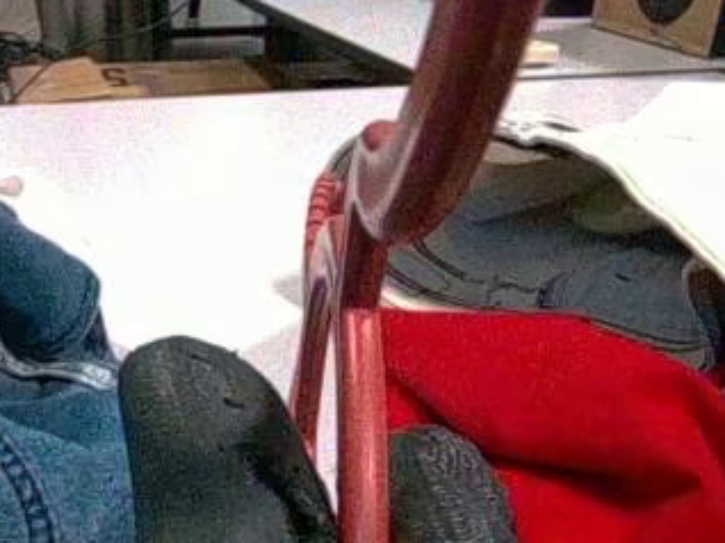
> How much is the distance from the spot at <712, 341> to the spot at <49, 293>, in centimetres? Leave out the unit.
24
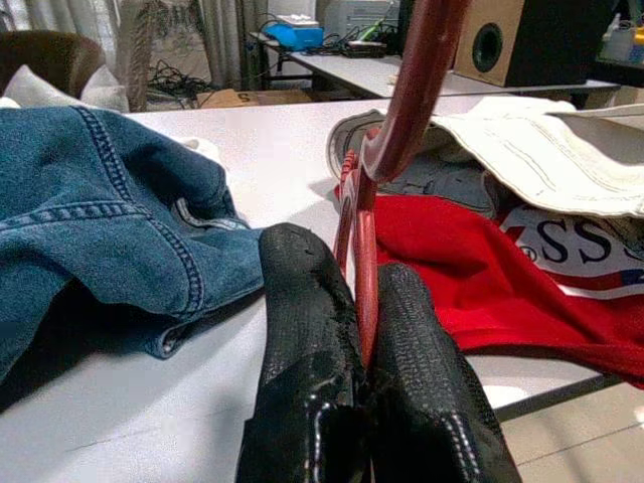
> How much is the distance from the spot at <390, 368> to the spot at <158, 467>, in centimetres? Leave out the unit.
18
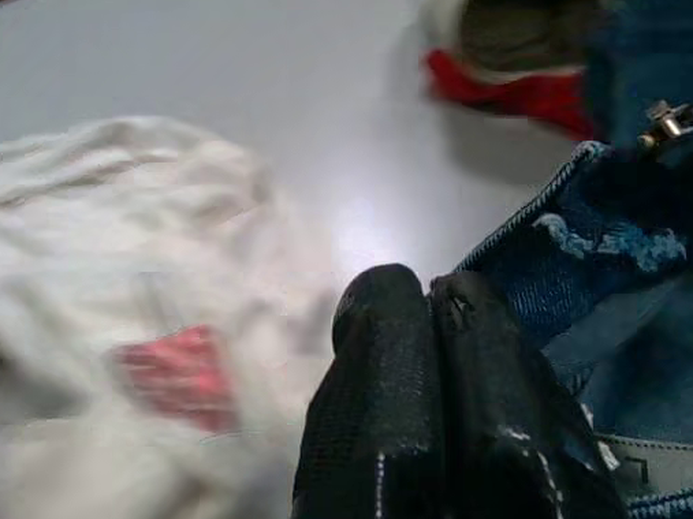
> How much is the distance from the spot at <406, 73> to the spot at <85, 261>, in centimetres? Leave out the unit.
26
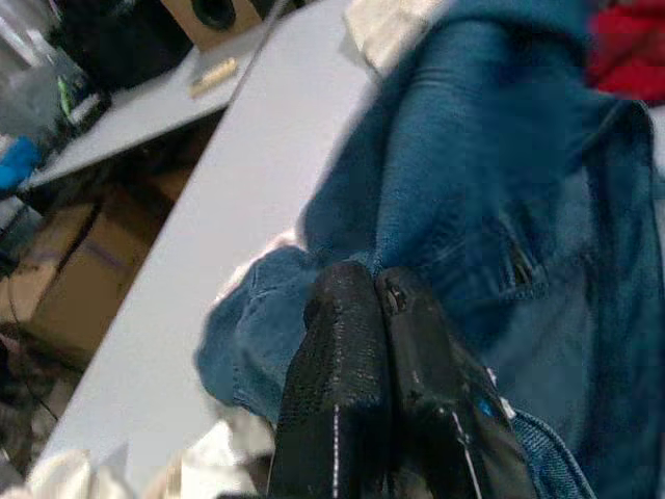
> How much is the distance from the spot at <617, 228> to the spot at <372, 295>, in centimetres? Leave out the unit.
20
